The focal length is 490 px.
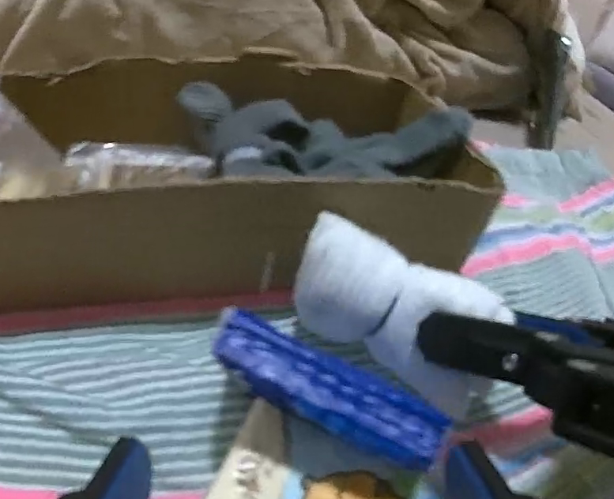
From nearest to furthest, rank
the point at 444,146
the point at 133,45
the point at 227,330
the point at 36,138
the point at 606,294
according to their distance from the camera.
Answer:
the point at 227,330, the point at 36,138, the point at 444,146, the point at 606,294, the point at 133,45

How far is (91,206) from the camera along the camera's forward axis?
162 millimetres

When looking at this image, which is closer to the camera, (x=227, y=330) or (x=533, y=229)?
(x=227, y=330)

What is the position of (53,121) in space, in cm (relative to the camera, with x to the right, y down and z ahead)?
(-14.3, -7.9, 24.6)

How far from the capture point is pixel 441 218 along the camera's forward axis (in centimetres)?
21.8

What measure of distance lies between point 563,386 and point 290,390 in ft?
0.232

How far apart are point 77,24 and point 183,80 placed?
9.34 inches

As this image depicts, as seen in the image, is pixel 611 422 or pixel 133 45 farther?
pixel 133 45

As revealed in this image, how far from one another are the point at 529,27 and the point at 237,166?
604 mm

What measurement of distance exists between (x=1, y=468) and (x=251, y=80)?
0.236 metres

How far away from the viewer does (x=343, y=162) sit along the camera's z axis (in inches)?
9.53

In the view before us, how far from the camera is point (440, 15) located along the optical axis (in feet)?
1.721

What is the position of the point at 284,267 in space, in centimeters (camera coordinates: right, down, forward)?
(-1.0, 0.8, 21.4)

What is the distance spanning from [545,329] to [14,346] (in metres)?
0.204

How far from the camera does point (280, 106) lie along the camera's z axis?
0.847 ft

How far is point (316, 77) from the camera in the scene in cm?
28.3

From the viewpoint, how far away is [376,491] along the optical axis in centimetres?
14.0

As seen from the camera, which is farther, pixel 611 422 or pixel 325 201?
pixel 325 201

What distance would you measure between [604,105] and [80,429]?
1370 mm

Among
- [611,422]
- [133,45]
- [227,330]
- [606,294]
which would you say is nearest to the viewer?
[611,422]

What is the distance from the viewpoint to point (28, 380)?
0.497 ft

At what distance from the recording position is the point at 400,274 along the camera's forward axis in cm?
17.3

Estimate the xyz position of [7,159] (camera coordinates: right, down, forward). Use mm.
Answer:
(-120, -41, 169)
